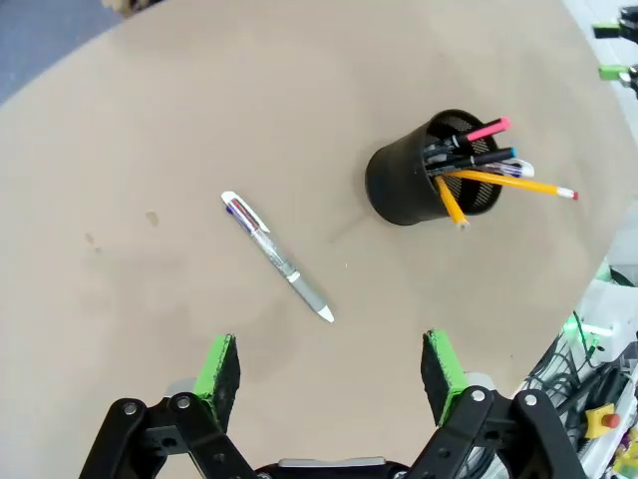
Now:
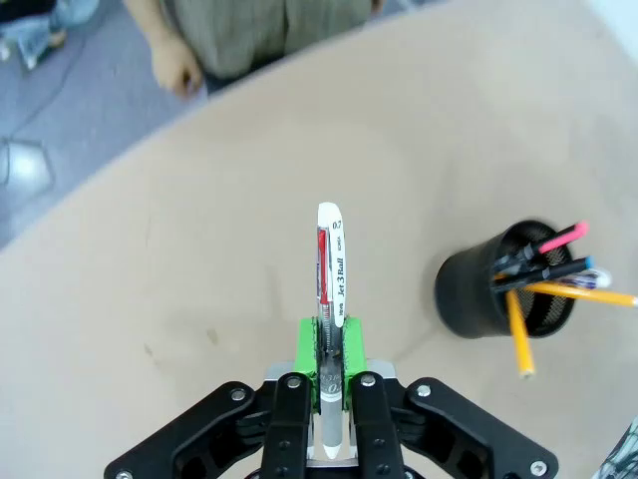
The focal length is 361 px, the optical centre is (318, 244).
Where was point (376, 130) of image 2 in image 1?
[315, 32]
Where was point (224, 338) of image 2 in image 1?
[164, 221]
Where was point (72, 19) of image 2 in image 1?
out of view
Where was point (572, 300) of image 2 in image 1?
[499, 186]
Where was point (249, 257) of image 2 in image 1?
[189, 142]
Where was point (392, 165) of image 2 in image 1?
[328, 63]
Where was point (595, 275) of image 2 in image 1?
[520, 165]
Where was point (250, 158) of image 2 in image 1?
[194, 50]
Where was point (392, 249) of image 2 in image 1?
[325, 138]
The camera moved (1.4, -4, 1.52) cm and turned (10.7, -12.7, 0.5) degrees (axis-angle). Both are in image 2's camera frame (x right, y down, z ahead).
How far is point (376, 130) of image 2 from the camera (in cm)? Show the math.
In image 1: (315, 32)
Lens distortion: too large to triangulate
Depth ≈ 32.1 cm
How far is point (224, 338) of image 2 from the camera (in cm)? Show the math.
In image 1: (164, 221)
Lens distortion: too large to triangulate
Depth ≈ 27.8 cm
